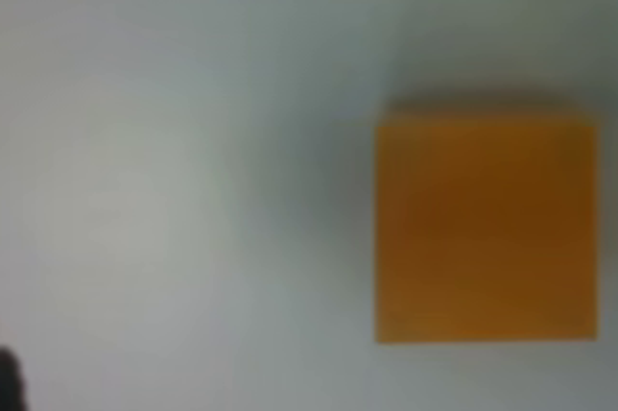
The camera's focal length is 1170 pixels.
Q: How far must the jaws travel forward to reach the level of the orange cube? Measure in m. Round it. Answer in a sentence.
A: Measured along the approach axis, the fingertips are short of the orange cube by 0.08 m.
